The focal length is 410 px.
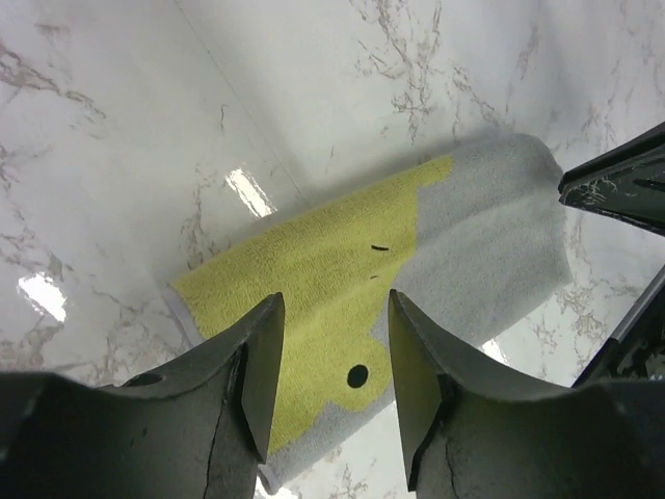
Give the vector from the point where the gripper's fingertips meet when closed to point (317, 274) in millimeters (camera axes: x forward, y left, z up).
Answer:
(55, 9, 7)

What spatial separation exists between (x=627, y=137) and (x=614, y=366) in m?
0.226

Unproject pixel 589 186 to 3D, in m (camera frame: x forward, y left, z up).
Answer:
(0.232, -0.145, 0.037)

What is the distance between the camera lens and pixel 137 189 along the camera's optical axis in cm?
18.4

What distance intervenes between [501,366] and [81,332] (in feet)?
0.585

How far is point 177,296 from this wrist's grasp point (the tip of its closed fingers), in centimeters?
7.9

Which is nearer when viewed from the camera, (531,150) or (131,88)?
(131,88)

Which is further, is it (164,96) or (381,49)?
(381,49)

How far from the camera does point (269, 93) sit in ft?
0.674

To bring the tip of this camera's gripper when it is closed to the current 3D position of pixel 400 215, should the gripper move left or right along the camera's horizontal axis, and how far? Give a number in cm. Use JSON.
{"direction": "right", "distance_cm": 3.6}

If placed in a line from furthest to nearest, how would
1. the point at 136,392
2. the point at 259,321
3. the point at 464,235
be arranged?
1. the point at 464,235
2. the point at 259,321
3. the point at 136,392

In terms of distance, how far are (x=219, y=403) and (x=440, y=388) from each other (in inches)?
1.57

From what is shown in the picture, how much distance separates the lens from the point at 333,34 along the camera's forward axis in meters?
0.217

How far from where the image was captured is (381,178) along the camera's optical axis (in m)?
0.246

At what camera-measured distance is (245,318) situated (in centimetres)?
11.7

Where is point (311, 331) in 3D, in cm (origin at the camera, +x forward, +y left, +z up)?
(21.3, 1.4, -4.2)

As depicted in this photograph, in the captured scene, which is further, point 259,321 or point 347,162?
point 347,162

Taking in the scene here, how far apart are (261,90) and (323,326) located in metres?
0.125

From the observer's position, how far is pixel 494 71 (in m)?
0.277

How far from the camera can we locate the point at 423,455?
0.292 feet

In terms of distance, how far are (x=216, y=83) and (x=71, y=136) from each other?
67 millimetres

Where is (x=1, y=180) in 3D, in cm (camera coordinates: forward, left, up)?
(16.0, 13.3, 2.8)

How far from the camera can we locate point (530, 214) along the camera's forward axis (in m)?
0.276

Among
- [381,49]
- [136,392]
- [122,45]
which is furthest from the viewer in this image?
[381,49]

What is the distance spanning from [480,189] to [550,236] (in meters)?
0.084

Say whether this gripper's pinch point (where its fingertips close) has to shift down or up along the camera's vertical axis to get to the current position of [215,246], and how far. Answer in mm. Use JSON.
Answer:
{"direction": "up", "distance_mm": 21}

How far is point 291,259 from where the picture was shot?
0.197 m
